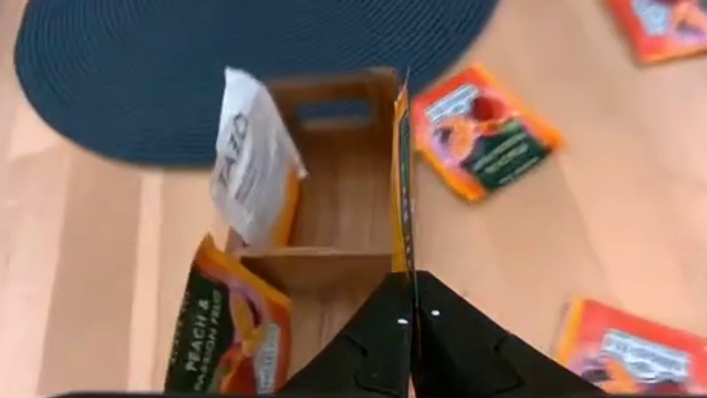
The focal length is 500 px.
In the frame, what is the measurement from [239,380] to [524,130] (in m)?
0.19

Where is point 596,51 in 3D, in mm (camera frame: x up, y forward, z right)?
(89, 294, 145)

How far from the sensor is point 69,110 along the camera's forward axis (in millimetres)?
340

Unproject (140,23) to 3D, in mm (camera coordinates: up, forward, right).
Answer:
(131, 374, -159)

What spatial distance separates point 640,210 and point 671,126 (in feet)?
0.19

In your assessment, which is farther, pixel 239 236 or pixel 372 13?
pixel 372 13

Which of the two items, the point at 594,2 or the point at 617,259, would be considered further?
the point at 594,2

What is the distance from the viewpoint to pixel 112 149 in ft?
1.04

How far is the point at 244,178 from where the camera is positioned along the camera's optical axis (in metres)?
0.21

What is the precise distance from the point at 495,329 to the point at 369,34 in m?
0.28

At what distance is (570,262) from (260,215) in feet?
0.48

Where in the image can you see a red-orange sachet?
[401,173]

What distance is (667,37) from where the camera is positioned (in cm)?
28.5

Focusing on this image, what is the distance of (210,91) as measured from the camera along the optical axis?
32.6 cm

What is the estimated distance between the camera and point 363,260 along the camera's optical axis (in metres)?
0.21

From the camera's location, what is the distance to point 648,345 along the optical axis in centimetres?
20.5

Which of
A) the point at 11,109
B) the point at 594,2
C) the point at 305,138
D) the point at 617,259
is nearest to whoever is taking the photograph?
the point at 617,259

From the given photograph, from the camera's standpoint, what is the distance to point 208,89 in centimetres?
32.7
